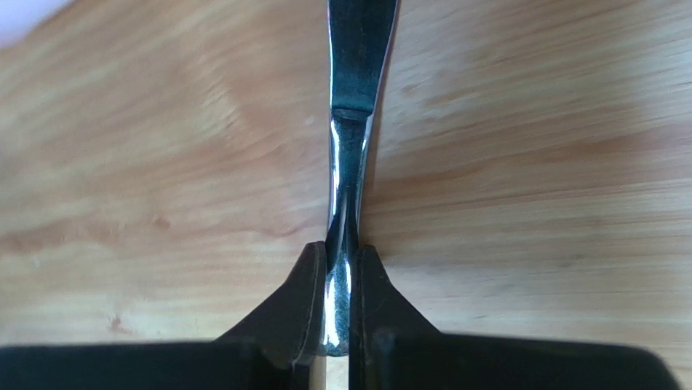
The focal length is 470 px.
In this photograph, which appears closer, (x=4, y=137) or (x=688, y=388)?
(x=688, y=388)

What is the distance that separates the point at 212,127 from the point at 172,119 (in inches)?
0.66

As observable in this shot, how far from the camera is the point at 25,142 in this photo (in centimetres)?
20.7

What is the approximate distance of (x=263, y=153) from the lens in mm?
148

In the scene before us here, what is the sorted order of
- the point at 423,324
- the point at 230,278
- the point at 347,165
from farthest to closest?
the point at 230,278, the point at 347,165, the point at 423,324

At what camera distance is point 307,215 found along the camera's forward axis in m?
0.154

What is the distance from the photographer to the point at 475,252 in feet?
0.437

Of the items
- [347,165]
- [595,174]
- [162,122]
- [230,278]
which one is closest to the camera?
[595,174]

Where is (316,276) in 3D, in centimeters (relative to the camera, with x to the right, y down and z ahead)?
(-0.7, 1.9, 11.2)

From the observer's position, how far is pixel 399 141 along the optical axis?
12.5 centimetres

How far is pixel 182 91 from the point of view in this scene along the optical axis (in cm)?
15.0

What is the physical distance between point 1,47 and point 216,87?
10.4cm

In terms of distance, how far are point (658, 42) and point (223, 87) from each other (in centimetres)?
11.0

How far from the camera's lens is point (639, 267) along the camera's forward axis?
0.115 metres

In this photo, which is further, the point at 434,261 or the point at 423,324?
the point at 434,261

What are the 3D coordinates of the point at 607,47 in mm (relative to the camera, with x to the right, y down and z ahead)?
(52, -29, 94)

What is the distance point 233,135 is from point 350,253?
0.177 ft

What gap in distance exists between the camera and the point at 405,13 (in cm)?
10.8

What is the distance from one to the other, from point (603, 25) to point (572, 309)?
0.247 feet

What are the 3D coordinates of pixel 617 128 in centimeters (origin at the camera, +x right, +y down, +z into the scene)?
(5.8, -1.4, 10.1)

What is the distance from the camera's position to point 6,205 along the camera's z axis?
0.817 ft

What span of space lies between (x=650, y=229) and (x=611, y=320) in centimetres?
3.1

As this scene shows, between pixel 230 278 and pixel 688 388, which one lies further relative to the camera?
pixel 230 278
